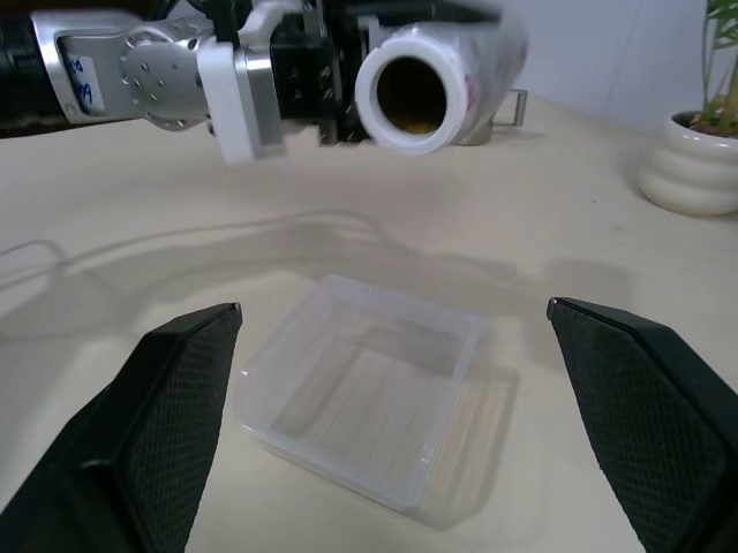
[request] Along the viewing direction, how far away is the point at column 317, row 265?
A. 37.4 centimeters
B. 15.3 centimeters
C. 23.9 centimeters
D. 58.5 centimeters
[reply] A. 37.4 centimeters
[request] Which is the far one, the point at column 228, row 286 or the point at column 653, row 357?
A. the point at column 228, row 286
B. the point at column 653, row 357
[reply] A. the point at column 228, row 286
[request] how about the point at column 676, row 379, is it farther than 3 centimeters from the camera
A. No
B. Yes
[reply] B. Yes
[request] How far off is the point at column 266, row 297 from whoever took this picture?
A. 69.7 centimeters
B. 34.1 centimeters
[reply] B. 34.1 centimeters
